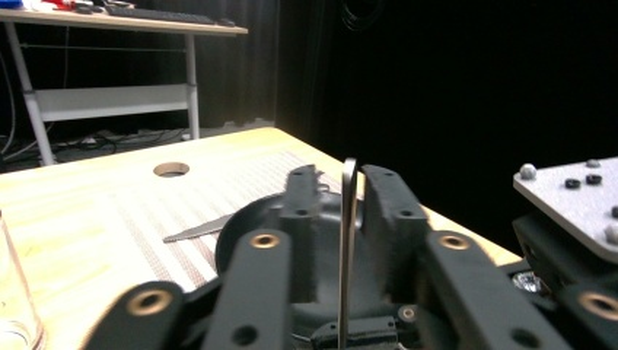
What's the spatial distance between the utensil at pixel x=347, y=241 and pixel x=451, y=76? Tell me briefly.
=> Straight line: 47.4 in.
checking depth order, pixel x=500, y=200 or pixel x=388, y=239 nearer the camera? Answer in a sentence.
=> Pixel x=388, y=239 is the nearer one.
distance pixel x=500, y=200 and pixel x=481, y=187
Answer in a sentence.
=> I'd say 2.9 in.
Is pixel x=451, y=76 further away from the camera than the utensil at pixel x=347, y=241?
=> yes
